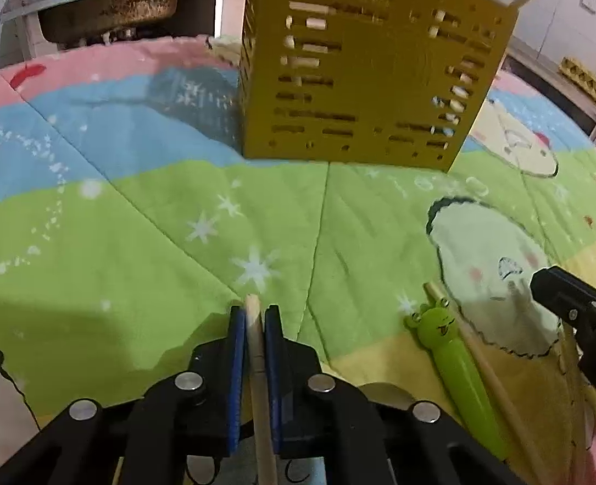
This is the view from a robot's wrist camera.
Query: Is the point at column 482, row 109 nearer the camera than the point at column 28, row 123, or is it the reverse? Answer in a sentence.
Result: The nearer one is the point at column 28, row 123.
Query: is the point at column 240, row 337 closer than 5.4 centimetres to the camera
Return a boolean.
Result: false
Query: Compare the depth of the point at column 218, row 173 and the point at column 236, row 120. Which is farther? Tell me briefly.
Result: The point at column 236, row 120.
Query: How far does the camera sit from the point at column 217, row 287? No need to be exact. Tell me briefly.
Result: Somewhere near 14 centimetres.
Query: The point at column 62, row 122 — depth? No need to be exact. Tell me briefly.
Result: Approximately 18 centimetres.
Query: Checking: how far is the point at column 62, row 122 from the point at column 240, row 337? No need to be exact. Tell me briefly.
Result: Looks like 20 centimetres.
